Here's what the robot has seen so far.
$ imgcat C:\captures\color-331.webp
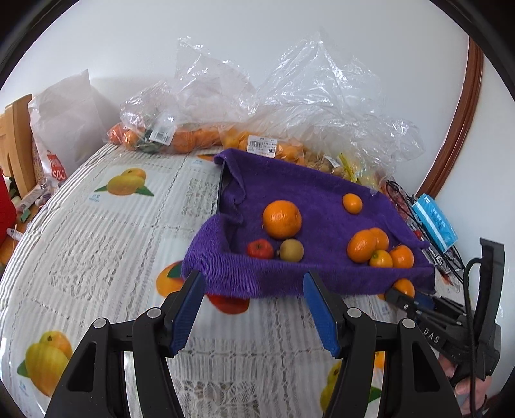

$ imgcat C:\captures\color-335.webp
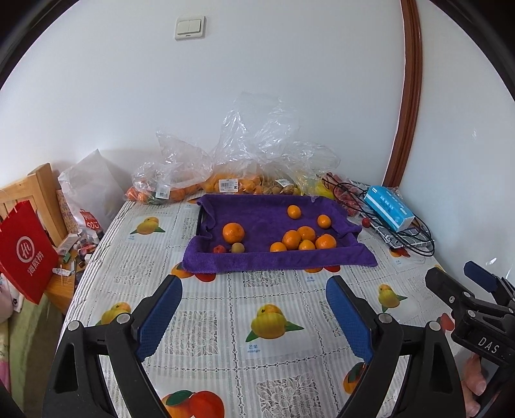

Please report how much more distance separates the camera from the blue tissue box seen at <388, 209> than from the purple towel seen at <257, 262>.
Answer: My estimate is 13.4 cm.
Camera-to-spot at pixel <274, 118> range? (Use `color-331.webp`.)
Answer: I'd say 30.3 cm.
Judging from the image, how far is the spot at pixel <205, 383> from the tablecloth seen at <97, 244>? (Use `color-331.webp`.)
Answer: About 16.7 cm apart.
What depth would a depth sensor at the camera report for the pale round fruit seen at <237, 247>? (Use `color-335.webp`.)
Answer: It's roughly 36.1 cm from the lens.
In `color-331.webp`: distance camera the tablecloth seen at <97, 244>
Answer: 15.7 cm, roughly.
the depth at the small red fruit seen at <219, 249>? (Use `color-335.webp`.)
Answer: It's roughly 34.9 cm from the lens.
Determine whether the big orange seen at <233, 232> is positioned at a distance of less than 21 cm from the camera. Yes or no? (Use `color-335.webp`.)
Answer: no
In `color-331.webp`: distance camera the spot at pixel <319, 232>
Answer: Roughly 25.2 cm from the viewpoint.
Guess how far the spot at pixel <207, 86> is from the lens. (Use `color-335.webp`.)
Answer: About 46.9 cm from the camera.
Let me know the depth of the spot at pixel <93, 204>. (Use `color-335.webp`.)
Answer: Depth: 45.9 cm.
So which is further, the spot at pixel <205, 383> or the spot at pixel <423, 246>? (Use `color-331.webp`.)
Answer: The spot at pixel <423, 246> is further away.
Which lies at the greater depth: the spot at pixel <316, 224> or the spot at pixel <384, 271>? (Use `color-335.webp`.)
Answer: My answer is the spot at pixel <316, 224>.
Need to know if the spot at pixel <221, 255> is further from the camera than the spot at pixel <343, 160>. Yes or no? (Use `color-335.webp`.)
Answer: no
